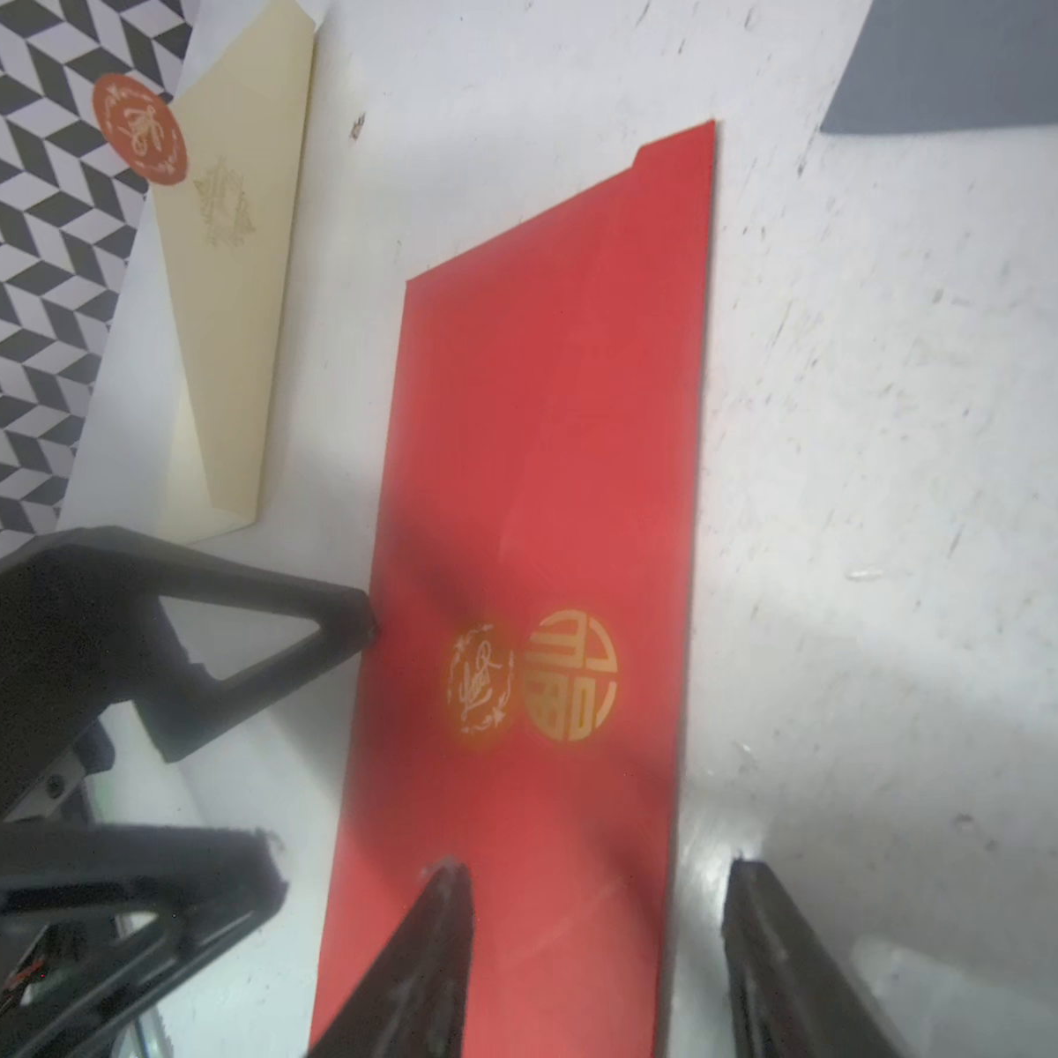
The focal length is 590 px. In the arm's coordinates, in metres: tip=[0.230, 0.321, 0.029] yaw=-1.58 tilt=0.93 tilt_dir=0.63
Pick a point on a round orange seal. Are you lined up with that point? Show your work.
Round orange seal: pixel (151, 137)
Spot straight below the gripper: (632, 863)
Error right in the image ≈ -0.149 m
Error up in the image ≈ 0.201 m
Image right, in the arm's axes = (cos(yaw), sin(yaw)) = (cos(-1.58), sin(-1.58)) = (-0.009, -1.000)
Image up, in the arm's axes = (-sin(yaw), cos(yaw)) = (1.000, -0.009)
Move = error right * image right + error up * image up = -0.149 * (-0.009, -1.000) + 0.201 * (1.000, -0.009) = (0.202, 0.147) m
Goal = tip + move = (0.230, 0.321) + (0.202, 0.147) = (0.432, 0.468) m
Distance to move = sqrt(0.202^2 + 0.147^2) = 0.250 m
Lined up (within 0.02 m)? 0.250 >= 0.02, so no
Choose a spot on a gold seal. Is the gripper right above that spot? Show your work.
Gold seal: pixel (568, 677)
Spot straight below the gripper: (632, 863)
Error right in the image ≈ -0.015 m
Error up in the image ≈ 0.032 m
Image right, in the arm's axes = (cos(yaw), sin(yaw)) = (cos(-1.58), sin(-1.58)) = (-0.009, -1.000)
Image up, in the arm's axes = (-sin(yaw), cos(yaw)) = (1.000, -0.009)
Move = error right * image right + error up * image up = -0.015 * (-0.009, -1.000) + 0.032 * (1.000, -0.009) = (0.032, 0.015) m
Goal = tip + move = (0.230, 0.321) + (0.032, 0.015) = (0.262, 0.336) m
Distance to move = sqrt(0.032^2 + 0.015^2) = 0.035 m
Lined up (within 0.02 m)? 0.035 >= 0.02, so no
